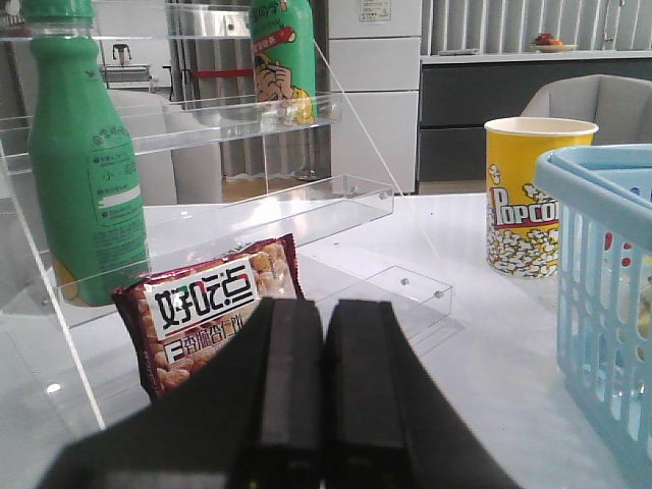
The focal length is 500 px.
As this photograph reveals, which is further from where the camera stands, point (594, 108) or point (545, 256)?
point (594, 108)

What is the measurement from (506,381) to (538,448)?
0.245 ft

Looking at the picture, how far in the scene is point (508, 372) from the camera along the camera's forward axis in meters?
0.437

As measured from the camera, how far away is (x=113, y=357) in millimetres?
478

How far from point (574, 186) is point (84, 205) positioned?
1.045 feet

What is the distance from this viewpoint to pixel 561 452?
1.147 feet

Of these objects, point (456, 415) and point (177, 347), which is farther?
point (177, 347)

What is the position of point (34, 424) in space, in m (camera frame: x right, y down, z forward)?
(-0.230, 0.159, 0.395)

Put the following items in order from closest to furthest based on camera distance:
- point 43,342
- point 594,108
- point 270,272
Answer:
point 270,272 < point 43,342 < point 594,108

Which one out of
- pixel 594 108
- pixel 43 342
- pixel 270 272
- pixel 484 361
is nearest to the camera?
pixel 270 272

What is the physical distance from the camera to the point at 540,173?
366 mm

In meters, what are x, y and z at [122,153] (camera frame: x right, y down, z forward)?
(-0.139, -0.047, 0.343)

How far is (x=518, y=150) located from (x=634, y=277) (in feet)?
0.938

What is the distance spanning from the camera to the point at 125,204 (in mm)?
350

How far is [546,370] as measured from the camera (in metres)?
0.438

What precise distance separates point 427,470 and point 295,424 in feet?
0.067

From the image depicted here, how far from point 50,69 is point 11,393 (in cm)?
28.5

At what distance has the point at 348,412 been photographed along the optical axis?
0.075 metres

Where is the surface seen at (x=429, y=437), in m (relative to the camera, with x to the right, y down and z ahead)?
(0.015, 0.031, 0.071)

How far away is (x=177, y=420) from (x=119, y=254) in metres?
0.311

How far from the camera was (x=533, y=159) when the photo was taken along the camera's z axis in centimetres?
54.6

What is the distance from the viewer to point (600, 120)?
1.650m

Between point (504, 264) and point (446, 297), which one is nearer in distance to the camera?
point (446, 297)
